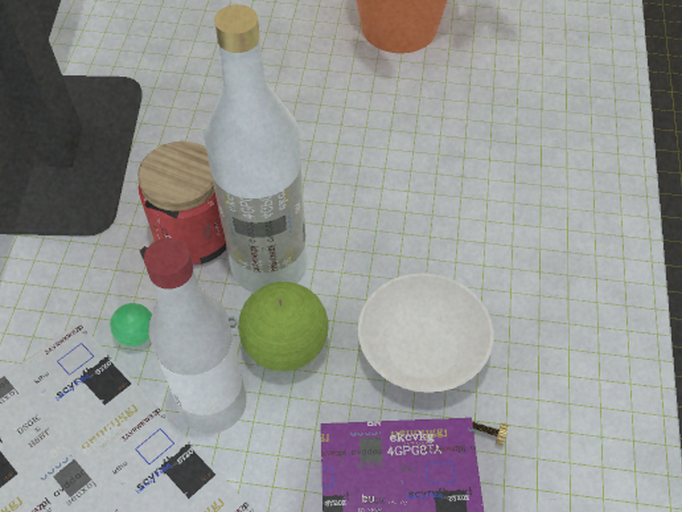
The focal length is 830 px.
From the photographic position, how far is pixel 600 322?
0.786 m

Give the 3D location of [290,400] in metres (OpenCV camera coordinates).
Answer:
(-0.045, 0.129, 0.743)

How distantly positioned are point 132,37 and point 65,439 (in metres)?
0.509

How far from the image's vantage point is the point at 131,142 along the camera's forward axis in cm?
90.9

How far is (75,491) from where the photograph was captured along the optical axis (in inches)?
27.43

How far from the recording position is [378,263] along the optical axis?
824 mm

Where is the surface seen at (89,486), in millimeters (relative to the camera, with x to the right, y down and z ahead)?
(-212, 193, 699)

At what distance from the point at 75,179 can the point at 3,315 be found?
16.4cm

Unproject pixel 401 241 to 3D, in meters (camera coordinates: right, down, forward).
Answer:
(0.061, -0.015, 0.840)

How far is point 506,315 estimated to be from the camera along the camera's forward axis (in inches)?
31.13

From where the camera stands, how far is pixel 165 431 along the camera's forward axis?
0.726m

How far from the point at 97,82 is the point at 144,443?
441 millimetres

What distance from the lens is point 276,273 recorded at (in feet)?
2.546

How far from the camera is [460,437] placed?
2.240ft

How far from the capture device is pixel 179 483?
2.297 feet
